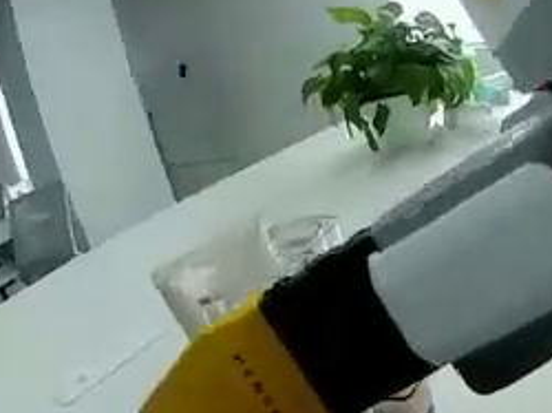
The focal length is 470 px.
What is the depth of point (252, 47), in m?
2.992
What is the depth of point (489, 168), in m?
0.063
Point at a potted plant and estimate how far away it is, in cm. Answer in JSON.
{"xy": [402, 69], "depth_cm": 96.4}
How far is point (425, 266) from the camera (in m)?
0.062
